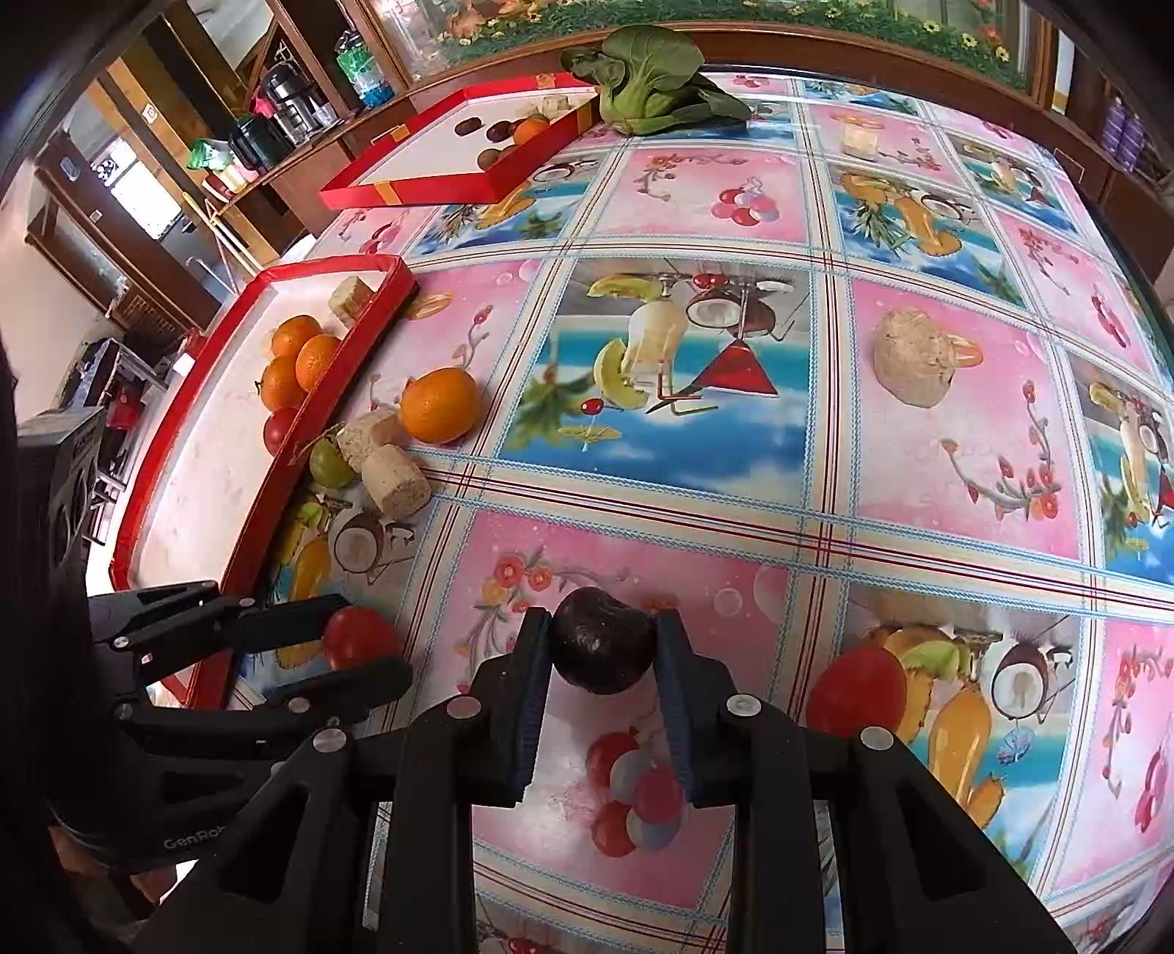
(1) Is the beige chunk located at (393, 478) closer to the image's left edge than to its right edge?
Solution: yes
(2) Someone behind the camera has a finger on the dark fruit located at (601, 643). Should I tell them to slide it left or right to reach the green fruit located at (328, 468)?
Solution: left
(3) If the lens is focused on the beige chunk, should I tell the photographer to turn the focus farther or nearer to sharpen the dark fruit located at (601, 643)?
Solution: nearer
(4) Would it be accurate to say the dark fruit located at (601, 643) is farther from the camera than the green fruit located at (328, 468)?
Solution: no
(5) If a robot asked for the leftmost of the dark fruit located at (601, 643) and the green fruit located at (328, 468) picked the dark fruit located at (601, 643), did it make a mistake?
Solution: yes
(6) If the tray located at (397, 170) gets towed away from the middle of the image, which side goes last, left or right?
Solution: right
